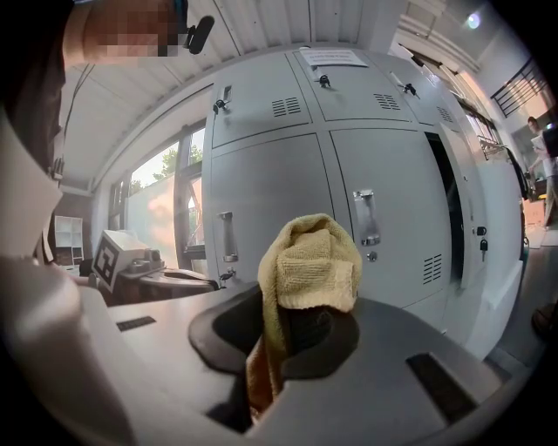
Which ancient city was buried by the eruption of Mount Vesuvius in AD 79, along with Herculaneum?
Pompeii was buried by that eruption.

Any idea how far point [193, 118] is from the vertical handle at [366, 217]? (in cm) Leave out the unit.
191.2

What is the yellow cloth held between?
The dark gripper fingers

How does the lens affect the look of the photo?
It gives a wide fisheye view, with curved lines and dark corners.

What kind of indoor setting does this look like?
It looks like an office or workroom with metal cabinets and windows.

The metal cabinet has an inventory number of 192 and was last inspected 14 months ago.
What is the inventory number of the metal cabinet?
The cabinet's inventory number is 192.

